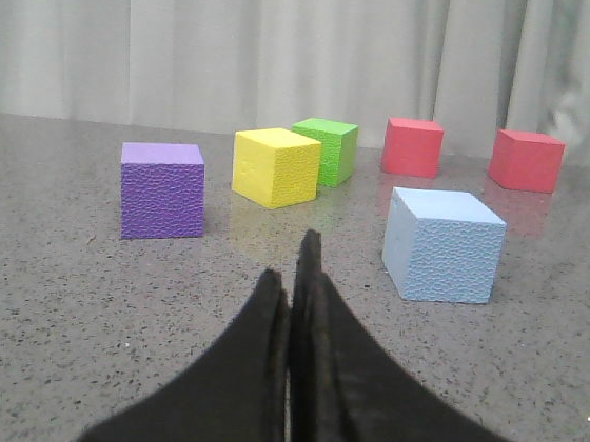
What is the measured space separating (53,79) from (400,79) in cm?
49.1

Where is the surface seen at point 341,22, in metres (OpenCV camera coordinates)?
(0.065, -0.274, 0.700)

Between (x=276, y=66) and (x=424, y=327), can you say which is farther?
(x=276, y=66)

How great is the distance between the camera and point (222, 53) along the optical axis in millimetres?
714

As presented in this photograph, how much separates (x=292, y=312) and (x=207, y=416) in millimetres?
62

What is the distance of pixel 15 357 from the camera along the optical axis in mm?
260

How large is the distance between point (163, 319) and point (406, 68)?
0.553 m

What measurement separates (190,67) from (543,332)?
57.0cm

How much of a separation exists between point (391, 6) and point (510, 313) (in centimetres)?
49.4

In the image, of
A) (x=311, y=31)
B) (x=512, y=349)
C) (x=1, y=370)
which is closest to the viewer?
(x=1, y=370)

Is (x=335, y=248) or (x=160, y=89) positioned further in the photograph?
(x=160, y=89)

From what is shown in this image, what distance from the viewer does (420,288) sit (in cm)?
34.5

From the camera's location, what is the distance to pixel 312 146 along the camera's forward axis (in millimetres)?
489

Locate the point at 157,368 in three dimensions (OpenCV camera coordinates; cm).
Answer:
(-6.8, 7.3, 26.2)

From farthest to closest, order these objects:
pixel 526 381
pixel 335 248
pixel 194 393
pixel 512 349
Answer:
pixel 335 248 > pixel 512 349 > pixel 526 381 > pixel 194 393

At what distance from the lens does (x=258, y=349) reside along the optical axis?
0.085 metres

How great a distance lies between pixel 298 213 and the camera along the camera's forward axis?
0.479 metres

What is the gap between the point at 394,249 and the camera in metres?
0.372

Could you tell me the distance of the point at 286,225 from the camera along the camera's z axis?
1.475 feet

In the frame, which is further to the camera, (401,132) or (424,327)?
(401,132)

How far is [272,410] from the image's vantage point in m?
0.074

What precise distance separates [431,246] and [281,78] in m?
0.467

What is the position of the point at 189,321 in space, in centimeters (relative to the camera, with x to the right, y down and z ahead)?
(-6.1, 5.7, 30.1)
